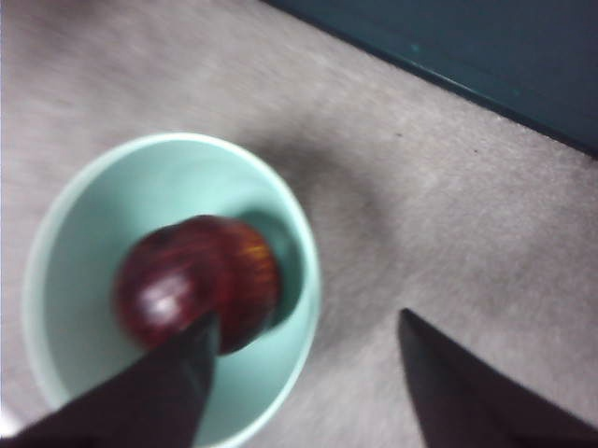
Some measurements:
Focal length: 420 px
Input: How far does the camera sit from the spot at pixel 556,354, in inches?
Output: About 6.6 inches.
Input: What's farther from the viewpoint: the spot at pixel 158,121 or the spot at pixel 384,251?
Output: That would be the spot at pixel 158,121.
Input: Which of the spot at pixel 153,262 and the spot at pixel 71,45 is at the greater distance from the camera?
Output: That's the spot at pixel 71,45.
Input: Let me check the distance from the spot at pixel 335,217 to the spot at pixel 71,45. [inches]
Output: ~7.6 inches
